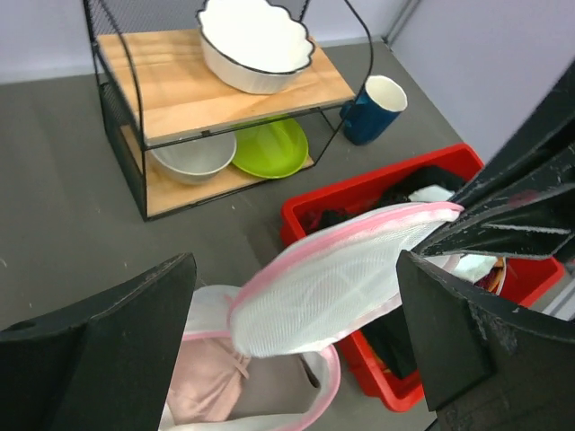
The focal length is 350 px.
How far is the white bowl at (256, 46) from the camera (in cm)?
42.1
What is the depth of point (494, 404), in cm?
7.6
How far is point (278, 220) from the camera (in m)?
0.548
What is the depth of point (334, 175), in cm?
63.1
